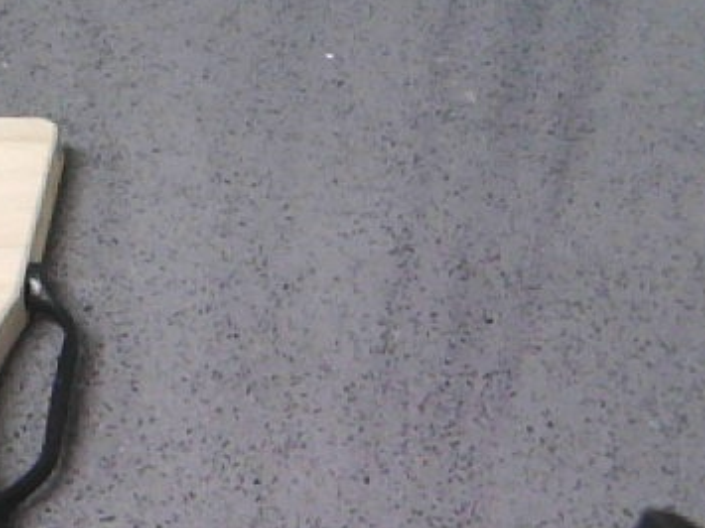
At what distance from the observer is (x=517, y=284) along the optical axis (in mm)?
374

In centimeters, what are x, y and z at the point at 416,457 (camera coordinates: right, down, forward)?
(2.1, 6.3, 31.2)

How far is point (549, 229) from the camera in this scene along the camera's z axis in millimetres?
398

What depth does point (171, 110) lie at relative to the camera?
1.453ft

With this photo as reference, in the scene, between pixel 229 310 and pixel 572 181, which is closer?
pixel 229 310

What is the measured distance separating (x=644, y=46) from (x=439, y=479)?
0.955 feet

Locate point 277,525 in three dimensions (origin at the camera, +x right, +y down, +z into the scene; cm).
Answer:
(-2.3, 7.9, 29.1)

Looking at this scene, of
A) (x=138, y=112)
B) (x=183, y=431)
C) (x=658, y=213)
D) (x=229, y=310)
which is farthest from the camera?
(x=138, y=112)

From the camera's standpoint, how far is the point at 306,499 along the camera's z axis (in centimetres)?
29.8

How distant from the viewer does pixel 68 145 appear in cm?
42.0

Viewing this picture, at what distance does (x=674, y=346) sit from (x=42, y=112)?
0.934ft

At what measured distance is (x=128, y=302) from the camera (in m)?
0.35

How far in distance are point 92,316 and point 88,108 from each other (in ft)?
0.43

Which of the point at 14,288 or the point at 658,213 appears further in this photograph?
the point at 658,213

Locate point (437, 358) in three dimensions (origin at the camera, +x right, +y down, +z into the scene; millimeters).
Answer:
(30, 34, 344)

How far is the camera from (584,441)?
322mm

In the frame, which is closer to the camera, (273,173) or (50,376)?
(50,376)

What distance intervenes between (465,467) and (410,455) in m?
0.02

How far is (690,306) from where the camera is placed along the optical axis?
0.37 m

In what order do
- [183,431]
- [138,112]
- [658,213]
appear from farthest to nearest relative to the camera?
[138,112], [658,213], [183,431]

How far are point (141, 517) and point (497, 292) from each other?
0.16 meters

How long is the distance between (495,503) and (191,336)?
0.398 ft

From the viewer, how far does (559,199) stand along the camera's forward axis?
0.41m
